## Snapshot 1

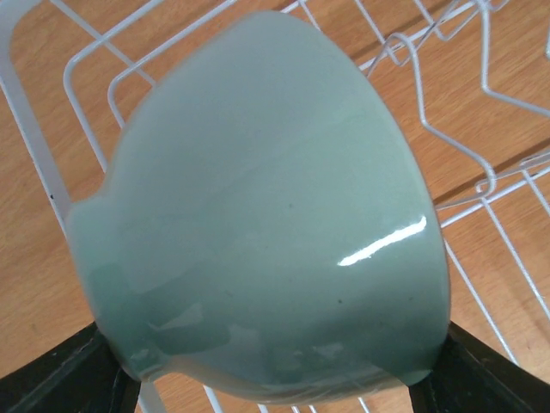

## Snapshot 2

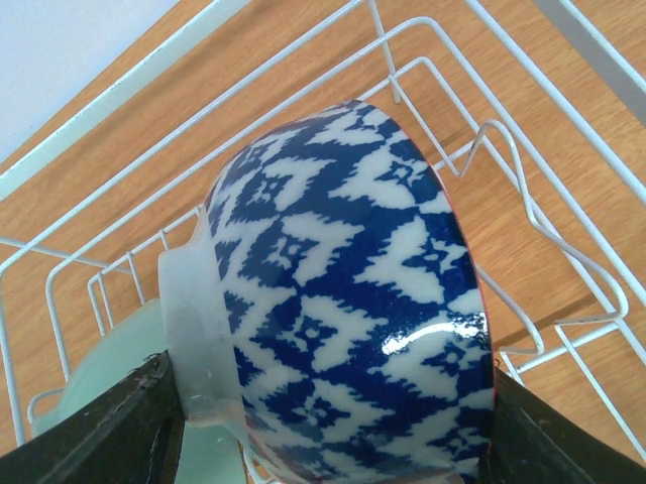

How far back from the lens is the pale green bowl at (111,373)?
Roughly 0.161 metres.
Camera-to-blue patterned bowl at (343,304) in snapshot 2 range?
That's 0.072 metres.
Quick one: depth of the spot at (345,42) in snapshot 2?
Roughly 0.274 metres.
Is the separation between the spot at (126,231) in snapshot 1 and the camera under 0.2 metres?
Yes
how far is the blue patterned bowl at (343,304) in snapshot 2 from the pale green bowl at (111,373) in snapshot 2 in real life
It comes to 0.134 metres.
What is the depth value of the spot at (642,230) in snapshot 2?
Somewhere near 0.194 metres.
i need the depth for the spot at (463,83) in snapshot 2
It's roughly 0.239 metres from the lens.
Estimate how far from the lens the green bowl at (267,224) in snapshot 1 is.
About 0.063 metres from the camera.
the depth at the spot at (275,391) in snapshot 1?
Looks like 0.075 metres.
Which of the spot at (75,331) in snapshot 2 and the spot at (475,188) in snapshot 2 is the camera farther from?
The spot at (75,331) in snapshot 2, by depth.
